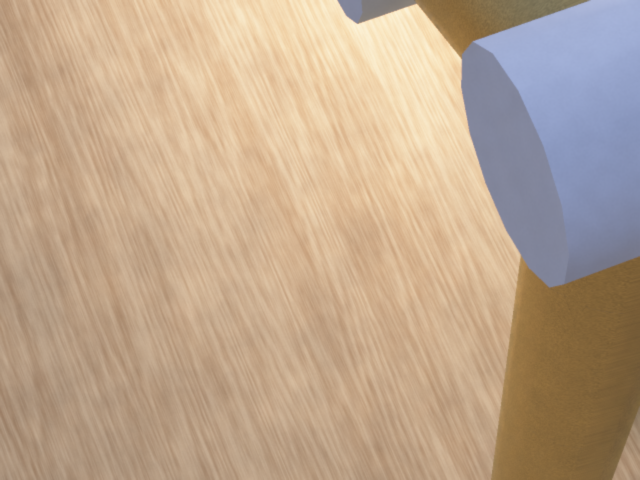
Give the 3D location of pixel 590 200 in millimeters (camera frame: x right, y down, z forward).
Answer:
(77, -11, 393)

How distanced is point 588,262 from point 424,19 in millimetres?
811

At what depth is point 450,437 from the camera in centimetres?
108.6

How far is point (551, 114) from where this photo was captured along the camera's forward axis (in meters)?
0.391

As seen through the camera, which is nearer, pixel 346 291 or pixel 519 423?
pixel 519 423

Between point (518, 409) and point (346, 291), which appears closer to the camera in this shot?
point (518, 409)

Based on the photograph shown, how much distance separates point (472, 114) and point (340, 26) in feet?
2.482

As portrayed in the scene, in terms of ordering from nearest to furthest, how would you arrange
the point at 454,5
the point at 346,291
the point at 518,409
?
the point at 454,5, the point at 518,409, the point at 346,291

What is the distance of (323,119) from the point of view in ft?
3.833

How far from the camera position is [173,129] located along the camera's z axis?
3.824 feet

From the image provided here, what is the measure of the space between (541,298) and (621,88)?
0.426 feet

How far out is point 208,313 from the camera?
1117mm

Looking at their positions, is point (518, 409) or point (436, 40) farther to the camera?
point (436, 40)

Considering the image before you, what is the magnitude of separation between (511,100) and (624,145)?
35 mm

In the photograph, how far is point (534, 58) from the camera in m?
0.401

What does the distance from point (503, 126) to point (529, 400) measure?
198mm

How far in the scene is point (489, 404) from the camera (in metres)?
1.094

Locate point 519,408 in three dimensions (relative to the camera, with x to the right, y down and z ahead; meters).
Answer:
(0.087, 0.074, 0.608)

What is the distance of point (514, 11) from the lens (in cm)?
44.4

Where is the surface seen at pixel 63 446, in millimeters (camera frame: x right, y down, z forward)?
(-200, 161, 1084)

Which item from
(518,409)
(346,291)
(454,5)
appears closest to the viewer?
(454,5)

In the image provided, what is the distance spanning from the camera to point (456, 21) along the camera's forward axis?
1.553ft

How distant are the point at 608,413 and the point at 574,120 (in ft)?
0.719
